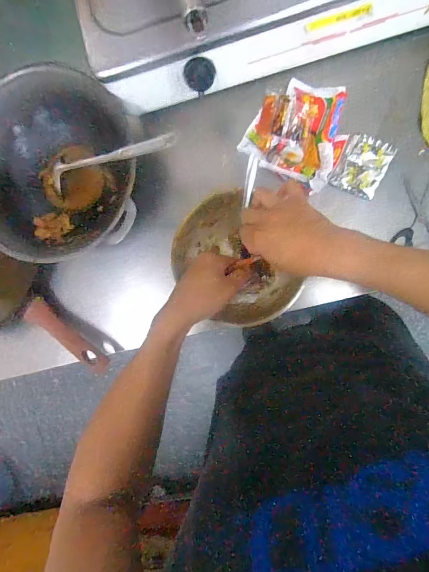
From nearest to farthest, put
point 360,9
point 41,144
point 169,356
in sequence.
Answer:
1. point 169,356
2. point 360,9
3. point 41,144

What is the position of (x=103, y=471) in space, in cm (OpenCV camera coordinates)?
(-10.8, 18.3, 33.8)

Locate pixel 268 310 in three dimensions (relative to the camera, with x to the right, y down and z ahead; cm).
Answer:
(7.5, 3.4, 46.9)

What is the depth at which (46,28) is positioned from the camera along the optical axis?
2.322 ft

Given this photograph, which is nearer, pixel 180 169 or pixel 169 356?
pixel 169 356

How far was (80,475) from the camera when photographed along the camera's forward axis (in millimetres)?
334

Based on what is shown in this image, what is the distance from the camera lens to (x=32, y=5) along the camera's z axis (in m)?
0.68

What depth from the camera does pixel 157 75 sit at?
0.50m

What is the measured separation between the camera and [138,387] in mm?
373

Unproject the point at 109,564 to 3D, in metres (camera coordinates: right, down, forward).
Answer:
(-0.095, 0.255, 0.310)

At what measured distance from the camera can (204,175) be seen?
65.8 cm

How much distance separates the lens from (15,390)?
1.61m

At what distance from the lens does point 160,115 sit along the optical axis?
1.991 feet

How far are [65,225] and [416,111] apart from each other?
0.58 meters

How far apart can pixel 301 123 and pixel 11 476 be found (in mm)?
1817

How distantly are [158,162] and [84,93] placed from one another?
0.15 meters

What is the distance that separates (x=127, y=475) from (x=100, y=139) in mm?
524

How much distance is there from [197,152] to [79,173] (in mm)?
204

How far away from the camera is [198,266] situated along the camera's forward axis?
429 millimetres

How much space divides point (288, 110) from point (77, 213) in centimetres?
37.5

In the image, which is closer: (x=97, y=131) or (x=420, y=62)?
(x=420, y=62)

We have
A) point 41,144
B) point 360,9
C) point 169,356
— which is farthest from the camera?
point 41,144
